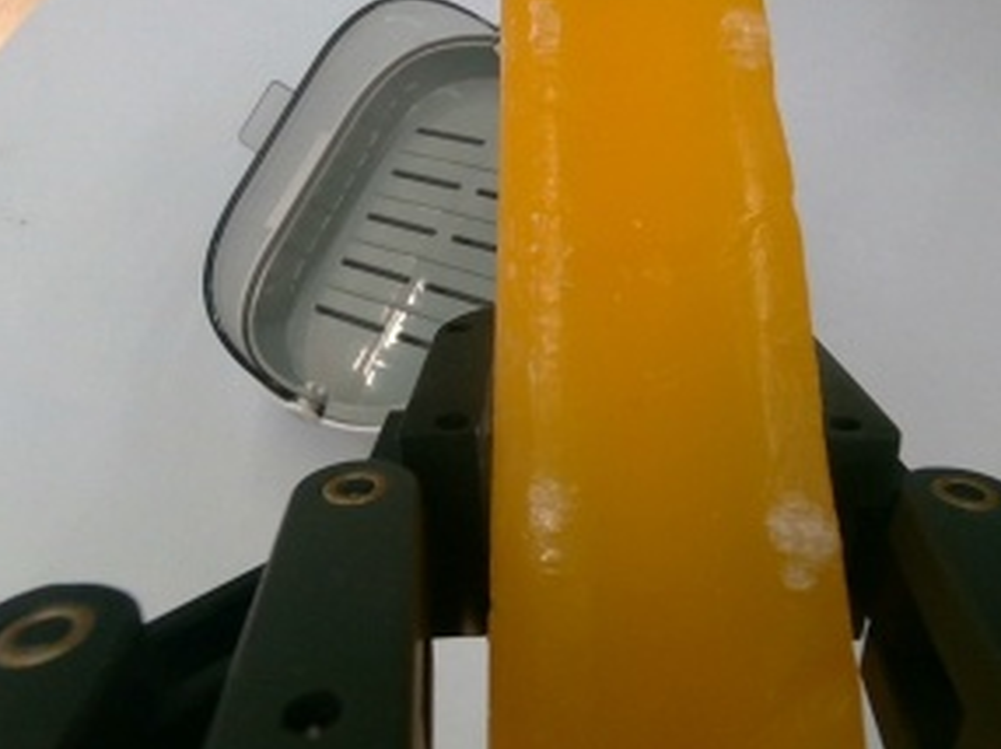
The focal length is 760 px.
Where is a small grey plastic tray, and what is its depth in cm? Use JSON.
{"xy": [351, 246], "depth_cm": 22.6}
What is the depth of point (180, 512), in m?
0.236
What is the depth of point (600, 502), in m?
0.074
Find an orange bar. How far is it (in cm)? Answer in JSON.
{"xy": [677, 694], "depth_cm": 6.9}
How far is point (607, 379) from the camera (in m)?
0.079
